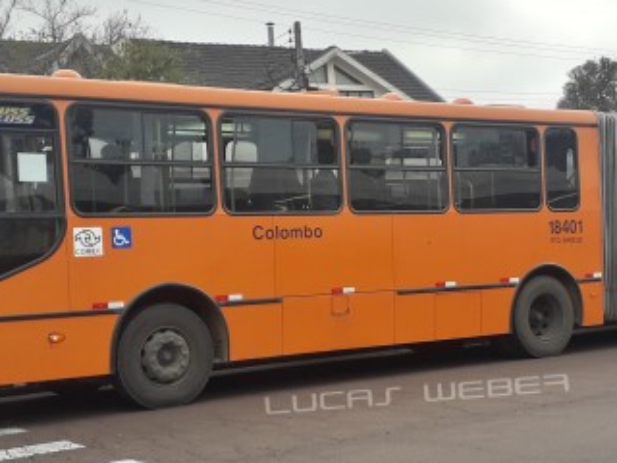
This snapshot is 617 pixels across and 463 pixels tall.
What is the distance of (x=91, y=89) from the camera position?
9985mm

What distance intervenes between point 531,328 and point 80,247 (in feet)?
19.7

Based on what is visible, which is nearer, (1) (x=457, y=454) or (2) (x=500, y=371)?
(1) (x=457, y=454)

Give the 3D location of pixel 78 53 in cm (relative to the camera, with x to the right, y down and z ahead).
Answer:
(-729, -565, 3388)

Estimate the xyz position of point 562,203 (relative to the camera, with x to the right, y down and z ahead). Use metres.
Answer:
(3.27, -0.36, 13.27)

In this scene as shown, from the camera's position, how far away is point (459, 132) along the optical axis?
12.5 metres

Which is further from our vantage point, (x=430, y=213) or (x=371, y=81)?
(x=371, y=81)

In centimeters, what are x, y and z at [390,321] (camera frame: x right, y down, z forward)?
(93, 102, 1175)

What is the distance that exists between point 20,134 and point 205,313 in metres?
2.51

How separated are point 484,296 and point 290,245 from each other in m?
2.85

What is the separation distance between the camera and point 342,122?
37.7 ft

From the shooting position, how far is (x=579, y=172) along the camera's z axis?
529 inches

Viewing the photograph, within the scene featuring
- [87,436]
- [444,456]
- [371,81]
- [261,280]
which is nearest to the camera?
[444,456]

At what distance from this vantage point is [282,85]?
132 ft

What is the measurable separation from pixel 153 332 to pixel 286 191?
82.7 inches

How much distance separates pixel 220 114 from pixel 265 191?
92 centimetres

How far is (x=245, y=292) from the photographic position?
10720 mm

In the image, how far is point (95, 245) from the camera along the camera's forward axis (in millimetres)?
9870

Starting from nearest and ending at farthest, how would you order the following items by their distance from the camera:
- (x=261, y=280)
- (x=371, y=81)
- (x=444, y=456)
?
(x=444, y=456)
(x=261, y=280)
(x=371, y=81)

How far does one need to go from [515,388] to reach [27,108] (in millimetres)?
5569

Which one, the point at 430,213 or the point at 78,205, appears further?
the point at 430,213

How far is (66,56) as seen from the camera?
33.7m

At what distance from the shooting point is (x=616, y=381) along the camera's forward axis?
1099 centimetres
